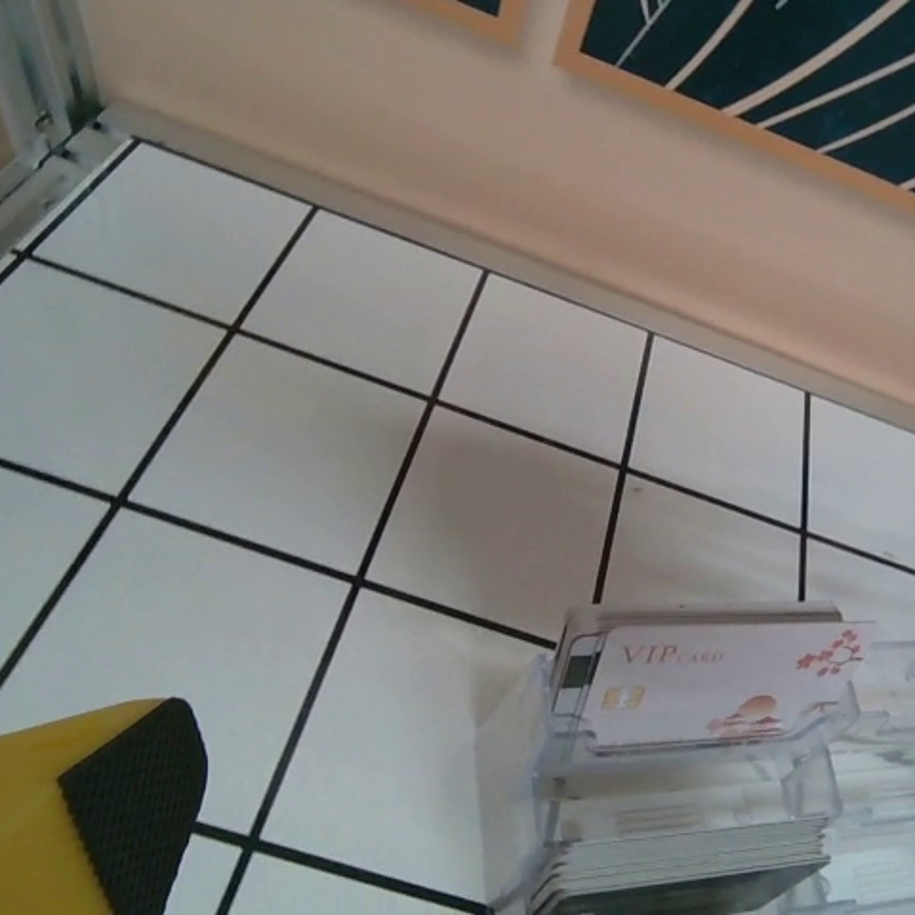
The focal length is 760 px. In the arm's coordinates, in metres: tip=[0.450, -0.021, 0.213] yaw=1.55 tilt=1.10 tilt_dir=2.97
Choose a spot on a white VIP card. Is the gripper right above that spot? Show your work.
White VIP card: at (670, 685)
Spot straight below the gripper: (384, 893)
Gap right in the picture ≈ 0.061 m
Gap up in the picture ≈ 0.044 m
Picture right, in the arm's axes = (cos(yaw), sin(yaw)) = (cos(1.55), sin(1.55)) = (0.021, 1.000)
Picture up, in the arm's axes = (-sin(yaw), cos(yaw)) = (-1.000, 0.021)
Move = gap right × picture right + gap up × picture up = 0.061 × (0.021, 1.000) + 0.044 × (-1.000, 0.021) = (-0.043, 0.062) m
Target = tip + move = (0.450, -0.021) + (-0.043, 0.062) = (0.407, 0.041) m
Distance to move = √((-0.043)² + 0.062²) = 0.075 m
Lined up (within 0.02 m)? 0.075 ≥ 0.02, so no
